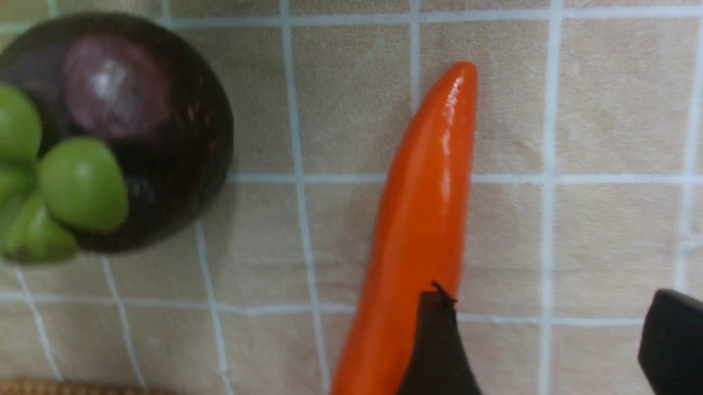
Distance of pixel column 7, row 63 from the lens (cm)?
about 11.7cm
What's the depth to pixel column 110, row 324 (cm)?
about 19.5cm
Determine the distance from pixel column 327, row 231 to pixel column 585, row 295. Measure in cm.
about 8.3cm
From this vantage point, how far off is pixel column 248, row 332 (cm)?
about 18.2cm
Pixel column 7, row 63 is how far from pixel column 248, row 332 (cm)?
about 11.2cm
Tell me if pixel column 327, row 231 is farther away than pixel column 433, row 286. Write 1 for yes and 0 for no.
1
Report the point-to-point distance between pixel column 110, row 324 and pixel column 324, row 304. Measure in cm.
about 8.9cm
From the camera, how far is pixel column 324, row 304 (cm)?
about 17.2cm
